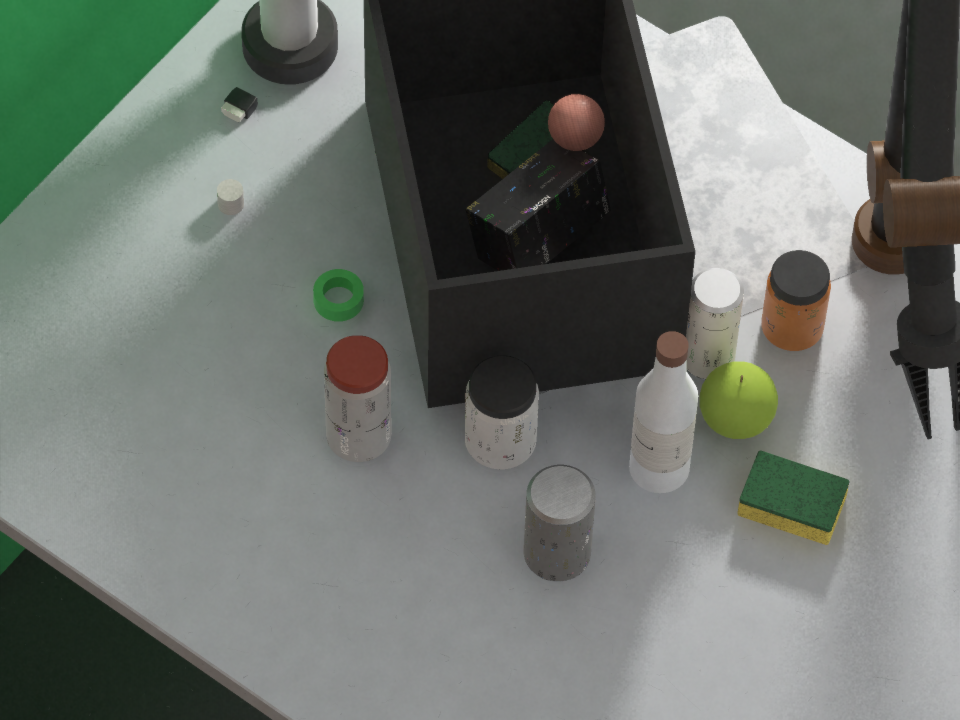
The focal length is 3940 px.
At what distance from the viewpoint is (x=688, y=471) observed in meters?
3.894

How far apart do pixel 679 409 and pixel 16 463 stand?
0.665 m

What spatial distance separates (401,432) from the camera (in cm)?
392.5

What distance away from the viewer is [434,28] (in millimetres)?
4027

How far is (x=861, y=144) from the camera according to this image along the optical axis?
4788mm

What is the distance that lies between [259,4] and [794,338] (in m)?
0.682

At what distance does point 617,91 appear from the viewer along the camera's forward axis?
13.296ft

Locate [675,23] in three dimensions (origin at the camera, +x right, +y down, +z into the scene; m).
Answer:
(0.241, -0.415, 4.858)

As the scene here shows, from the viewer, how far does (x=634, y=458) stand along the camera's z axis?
3.868 meters

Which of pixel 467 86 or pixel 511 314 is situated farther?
pixel 467 86

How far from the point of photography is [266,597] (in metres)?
3.825

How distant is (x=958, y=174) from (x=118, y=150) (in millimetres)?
1124

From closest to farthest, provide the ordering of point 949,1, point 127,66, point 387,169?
1. point 949,1
2. point 387,169
3. point 127,66

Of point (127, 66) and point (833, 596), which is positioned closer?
point (833, 596)

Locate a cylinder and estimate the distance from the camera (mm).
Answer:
(230,197), 4037 mm

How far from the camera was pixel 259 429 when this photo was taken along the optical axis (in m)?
3.924

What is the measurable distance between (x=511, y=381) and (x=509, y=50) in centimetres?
42.8

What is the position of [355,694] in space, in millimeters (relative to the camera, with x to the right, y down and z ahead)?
(-119, 320, 3772)
